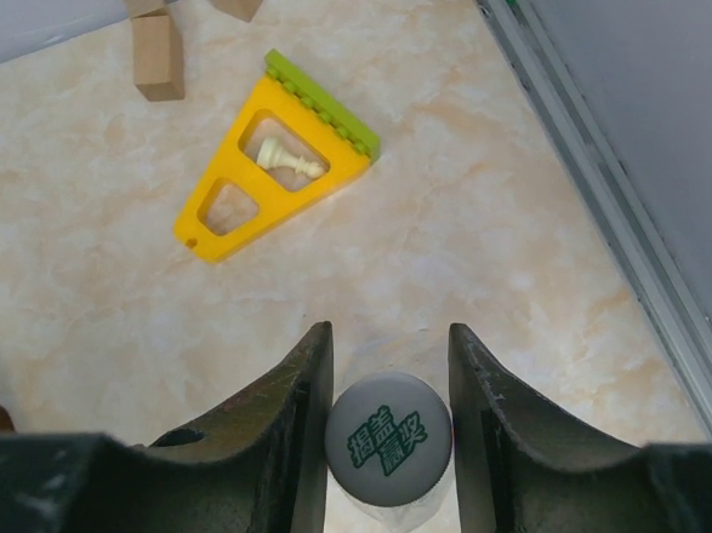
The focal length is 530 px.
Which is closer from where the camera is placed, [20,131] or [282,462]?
[282,462]

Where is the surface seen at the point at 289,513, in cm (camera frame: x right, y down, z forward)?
(-1.0, 3.8, 8.1)

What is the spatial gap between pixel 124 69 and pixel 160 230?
124 mm

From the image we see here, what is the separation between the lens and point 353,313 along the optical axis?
1.162 feet

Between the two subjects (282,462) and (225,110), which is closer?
(282,462)

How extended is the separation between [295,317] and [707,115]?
286mm

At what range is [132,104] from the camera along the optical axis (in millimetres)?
385

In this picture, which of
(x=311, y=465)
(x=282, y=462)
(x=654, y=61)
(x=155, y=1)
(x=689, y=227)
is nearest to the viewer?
(x=282, y=462)

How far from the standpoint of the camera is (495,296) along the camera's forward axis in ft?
1.16

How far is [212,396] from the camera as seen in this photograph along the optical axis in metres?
0.35

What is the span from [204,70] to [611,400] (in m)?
0.37

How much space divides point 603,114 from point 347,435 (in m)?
0.37

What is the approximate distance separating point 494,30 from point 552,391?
280 mm

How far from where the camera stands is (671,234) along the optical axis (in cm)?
36.5

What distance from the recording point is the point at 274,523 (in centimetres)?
7.2

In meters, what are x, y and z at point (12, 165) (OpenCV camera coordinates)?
(-0.233, -0.069, 0.380)

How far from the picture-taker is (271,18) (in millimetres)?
394

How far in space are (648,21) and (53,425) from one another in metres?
0.45

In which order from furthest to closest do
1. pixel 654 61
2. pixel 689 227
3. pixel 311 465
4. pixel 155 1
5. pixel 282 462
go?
1. pixel 155 1
2. pixel 689 227
3. pixel 654 61
4. pixel 311 465
5. pixel 282 462

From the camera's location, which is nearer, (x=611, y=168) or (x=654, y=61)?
(x=654, y=61)

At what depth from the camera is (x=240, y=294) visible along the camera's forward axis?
1.178 ft

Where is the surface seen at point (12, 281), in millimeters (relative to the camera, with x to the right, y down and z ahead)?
(-224, 10, 366)

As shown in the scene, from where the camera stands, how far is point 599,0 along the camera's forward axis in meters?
0.34
